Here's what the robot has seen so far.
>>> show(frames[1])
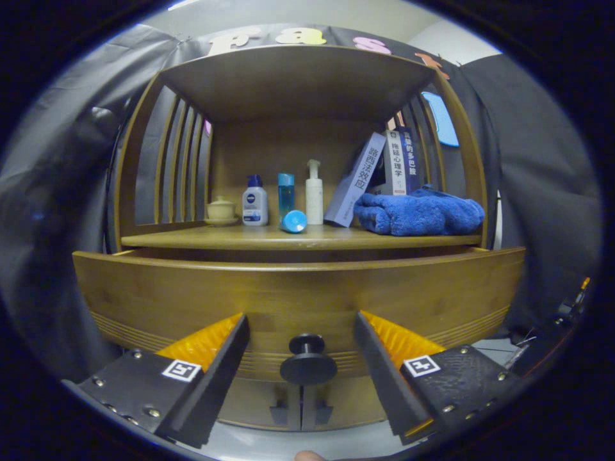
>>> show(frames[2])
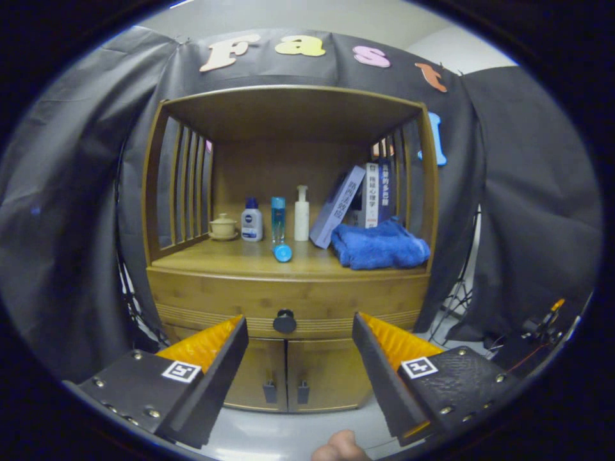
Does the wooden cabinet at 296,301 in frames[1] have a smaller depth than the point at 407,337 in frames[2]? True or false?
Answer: false
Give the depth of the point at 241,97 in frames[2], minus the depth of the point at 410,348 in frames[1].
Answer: 25.3 cm
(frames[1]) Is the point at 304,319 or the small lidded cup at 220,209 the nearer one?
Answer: the point at 304,319
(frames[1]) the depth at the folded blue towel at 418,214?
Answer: 23.1 cm
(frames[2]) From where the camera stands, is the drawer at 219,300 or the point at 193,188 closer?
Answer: the drawer at 219,300
